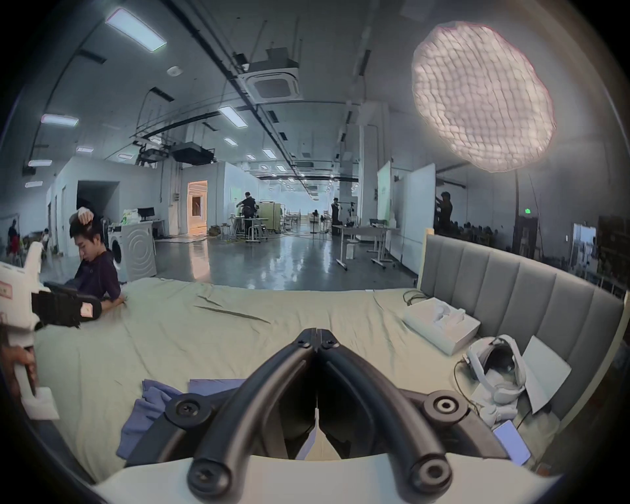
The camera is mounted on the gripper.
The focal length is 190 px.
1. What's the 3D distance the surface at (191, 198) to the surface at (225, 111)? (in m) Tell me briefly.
The Euclidean distance from the surface at (191, 198) to the surface at (225, 111) measures 4.574 m.
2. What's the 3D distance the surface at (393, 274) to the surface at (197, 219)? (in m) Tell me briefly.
The Euclidean distance from the surface at (393, 274) to the surface at (197, 219) measures 7.533 m.
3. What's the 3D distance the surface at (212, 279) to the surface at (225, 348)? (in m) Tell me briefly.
The Euclidean distance from the surface at (212, 279) to the surface at (225, 348) measures 2.273 m.
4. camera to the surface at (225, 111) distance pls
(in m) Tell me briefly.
The camera is separated from the surface at (225, 111) by 3.261 m.
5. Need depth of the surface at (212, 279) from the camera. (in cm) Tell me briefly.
Along the camera's viewing axis, the surface at (212, 279) is 245.0 cm out.
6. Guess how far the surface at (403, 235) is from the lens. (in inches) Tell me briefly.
Relative to the camera, the surface at (403, 235) sits at a depth of 134.9 in.
